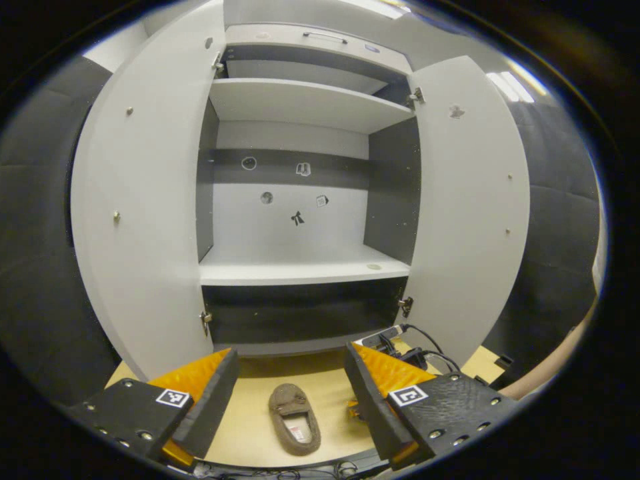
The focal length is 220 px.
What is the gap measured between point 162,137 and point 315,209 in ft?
1.618

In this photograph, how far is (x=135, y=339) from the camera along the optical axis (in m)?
0.106

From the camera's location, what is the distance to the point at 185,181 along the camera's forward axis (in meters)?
0.245

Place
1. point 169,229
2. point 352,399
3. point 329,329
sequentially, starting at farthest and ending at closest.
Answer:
1. point 329,329
2. point 352,399
3. point 169,229

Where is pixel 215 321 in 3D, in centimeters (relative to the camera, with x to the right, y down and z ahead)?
(-26.0, 24.1, 46.1)

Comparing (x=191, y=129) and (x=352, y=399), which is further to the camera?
(x=352, y=399)

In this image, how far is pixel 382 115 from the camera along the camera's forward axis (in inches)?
17.98

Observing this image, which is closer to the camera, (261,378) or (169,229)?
(169,229)

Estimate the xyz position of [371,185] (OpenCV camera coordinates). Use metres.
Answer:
(0.166, -0.193, 0.644)

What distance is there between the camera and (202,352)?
0.286 meters

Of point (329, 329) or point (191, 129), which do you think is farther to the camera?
point (329, 329)

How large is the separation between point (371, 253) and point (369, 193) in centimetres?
21.7

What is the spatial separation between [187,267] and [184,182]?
140 mm

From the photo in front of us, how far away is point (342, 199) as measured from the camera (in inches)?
25.25

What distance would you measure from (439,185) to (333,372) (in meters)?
0.568

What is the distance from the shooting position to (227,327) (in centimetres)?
44.9

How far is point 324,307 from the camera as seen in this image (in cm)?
60.9

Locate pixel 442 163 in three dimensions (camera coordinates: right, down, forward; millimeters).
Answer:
(271, -182, 377)

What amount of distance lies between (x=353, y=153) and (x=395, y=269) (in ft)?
1.354

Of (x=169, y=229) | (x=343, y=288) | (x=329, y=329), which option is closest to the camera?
(x=169, y=229)

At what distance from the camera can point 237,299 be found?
0.590 m

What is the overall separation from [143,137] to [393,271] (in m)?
0.511

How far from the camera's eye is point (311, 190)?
601mm
